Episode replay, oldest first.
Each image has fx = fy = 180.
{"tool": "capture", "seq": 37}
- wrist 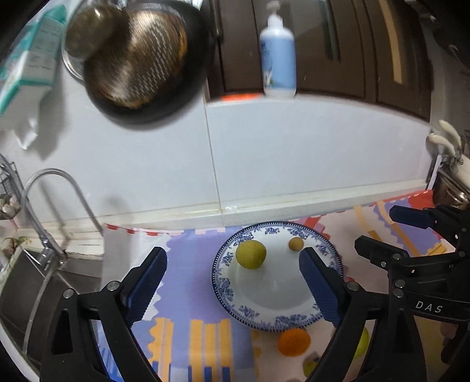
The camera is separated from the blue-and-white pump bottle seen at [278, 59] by 216 millimeters.
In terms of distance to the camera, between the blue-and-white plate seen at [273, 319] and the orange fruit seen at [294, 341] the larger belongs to the blue-and-white plate.
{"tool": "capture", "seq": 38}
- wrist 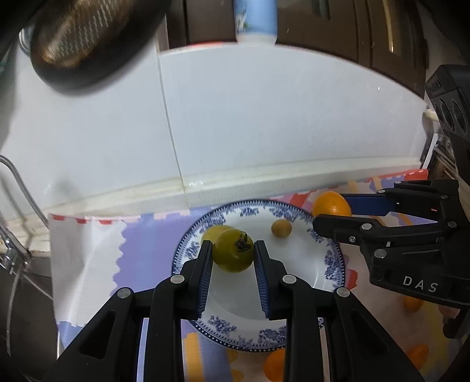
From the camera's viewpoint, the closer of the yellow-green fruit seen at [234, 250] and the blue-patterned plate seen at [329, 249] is the yellow-green fruit.
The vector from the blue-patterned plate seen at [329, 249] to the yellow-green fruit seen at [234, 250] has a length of 172 millimeters.
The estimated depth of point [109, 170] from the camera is 233 millimeters.
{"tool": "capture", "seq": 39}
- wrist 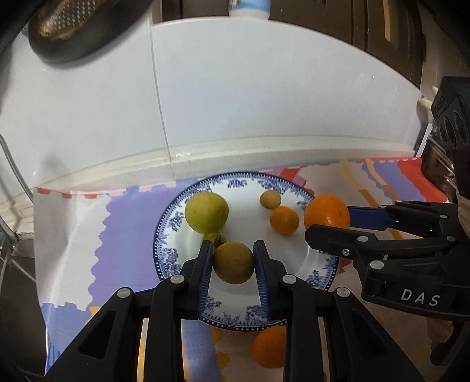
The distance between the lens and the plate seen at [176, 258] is 180 millimeters.
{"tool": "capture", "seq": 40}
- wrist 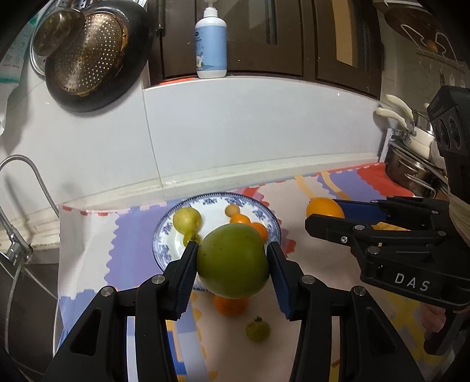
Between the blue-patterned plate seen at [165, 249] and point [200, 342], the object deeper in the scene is the blue-patterned plate seen at [165, 249].
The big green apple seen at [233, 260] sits 91 millimeters from the camera.
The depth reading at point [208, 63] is 255 millimeters.
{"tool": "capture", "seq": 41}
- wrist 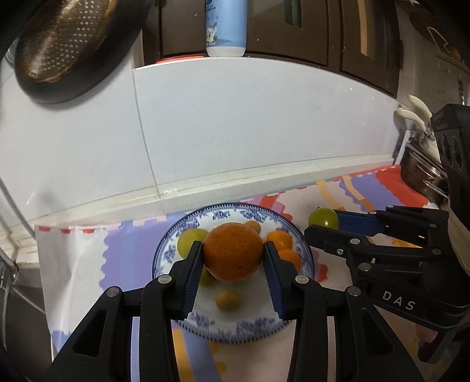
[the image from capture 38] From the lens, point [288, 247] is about 228 millimeters away.
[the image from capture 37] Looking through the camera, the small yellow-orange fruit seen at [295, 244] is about 298 millimeters away.
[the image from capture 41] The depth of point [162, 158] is 251 millimeters.
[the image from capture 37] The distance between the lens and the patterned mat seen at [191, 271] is 295 millimeters.
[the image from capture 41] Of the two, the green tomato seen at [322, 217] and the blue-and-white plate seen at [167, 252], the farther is the blue-and-white plate.
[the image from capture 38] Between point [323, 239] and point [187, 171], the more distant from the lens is point [187, 171].
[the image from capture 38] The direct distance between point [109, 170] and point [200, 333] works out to 260 millimeters.
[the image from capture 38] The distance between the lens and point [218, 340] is 137 millimeters.
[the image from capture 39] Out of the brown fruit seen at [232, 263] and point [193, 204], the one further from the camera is point [193, 204].
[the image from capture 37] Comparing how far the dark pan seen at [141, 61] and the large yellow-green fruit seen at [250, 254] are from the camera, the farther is the large yellow-green fruit.
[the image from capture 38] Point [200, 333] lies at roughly 152 millimeters from the camera.
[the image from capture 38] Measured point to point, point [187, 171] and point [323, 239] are 221 millimeters apart.
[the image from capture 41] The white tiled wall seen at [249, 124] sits 258 millimeters from the camera.
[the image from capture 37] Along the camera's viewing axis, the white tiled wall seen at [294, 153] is 305 millimeters out.
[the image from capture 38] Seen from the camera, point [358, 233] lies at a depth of 88 millimeters.
